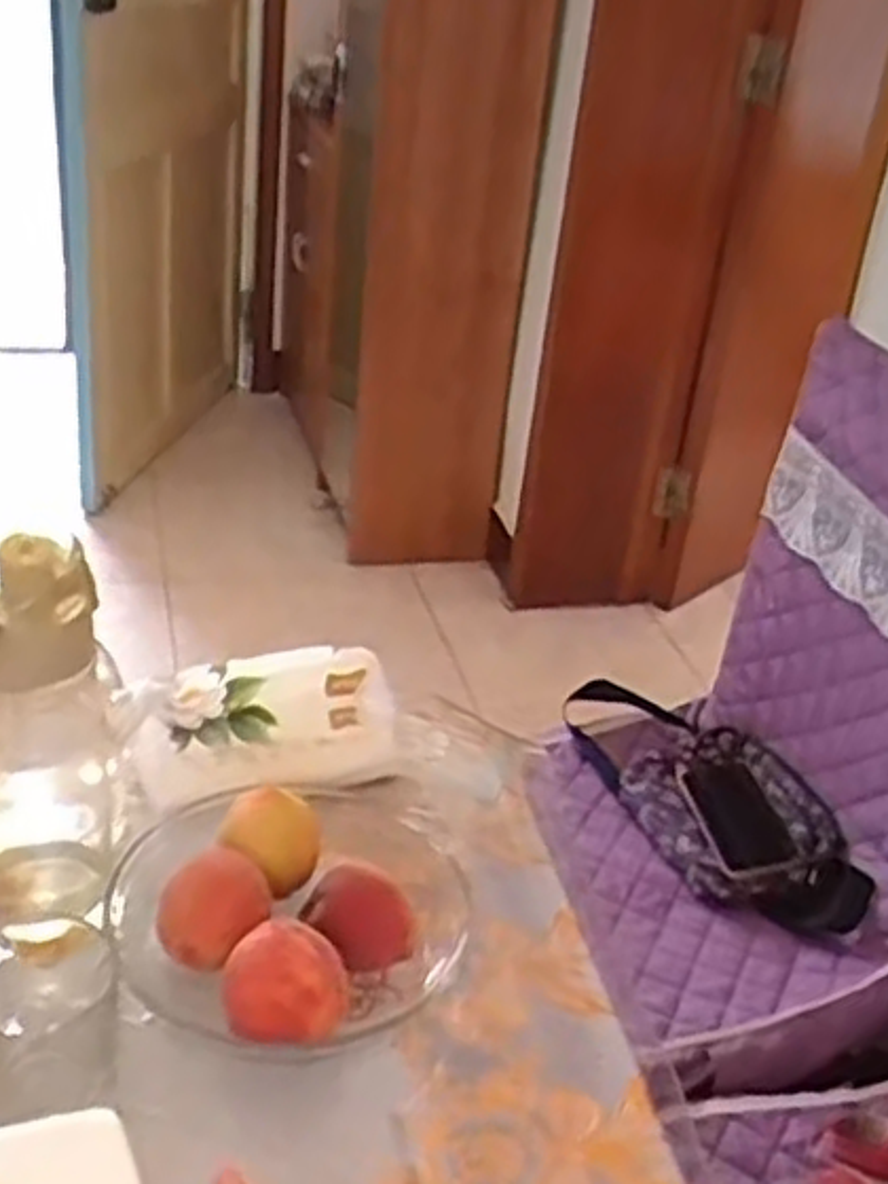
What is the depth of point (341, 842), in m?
0.646
